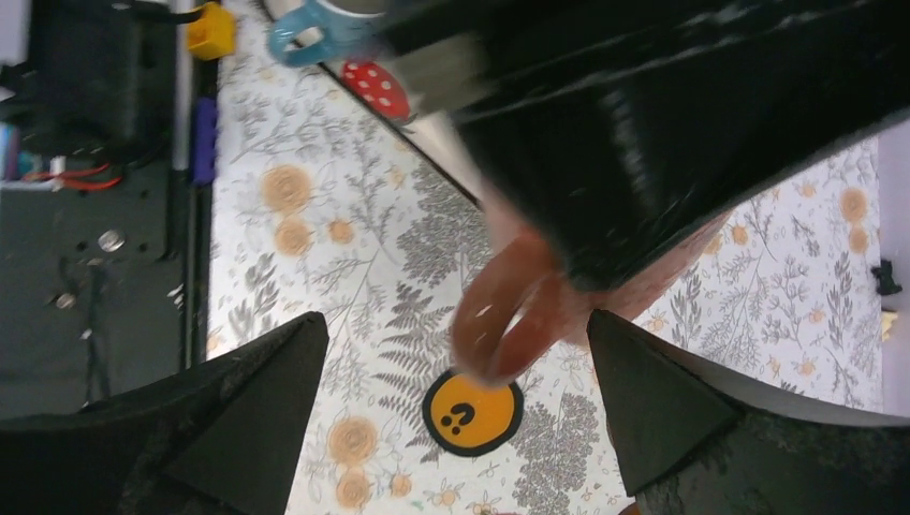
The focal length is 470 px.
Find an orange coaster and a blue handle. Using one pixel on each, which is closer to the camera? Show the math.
Orange coaster: at (472, 413), depth ≈ 41.0 cm
Blue handle: at (313, 50), depth ≈ 33.9 cm
Compare the depths: 33.9 < 41.0
Closer: blue handle
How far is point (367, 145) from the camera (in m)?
0.397
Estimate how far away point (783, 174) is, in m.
0.078
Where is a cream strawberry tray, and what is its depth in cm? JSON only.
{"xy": [368, 79], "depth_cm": 39.4}
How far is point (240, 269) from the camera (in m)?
0.370
